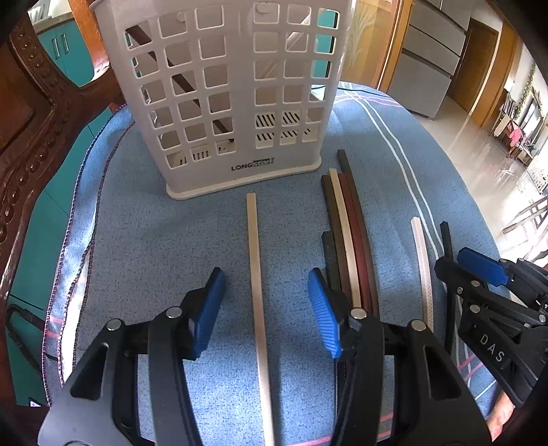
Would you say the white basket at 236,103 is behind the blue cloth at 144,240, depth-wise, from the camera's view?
No
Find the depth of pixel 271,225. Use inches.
5.8 inches
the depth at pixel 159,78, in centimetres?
8.0 centimetres
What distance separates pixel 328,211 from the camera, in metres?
0.152 metres
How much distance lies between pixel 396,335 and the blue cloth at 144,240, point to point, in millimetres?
163 millimetres
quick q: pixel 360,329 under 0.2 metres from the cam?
Yes
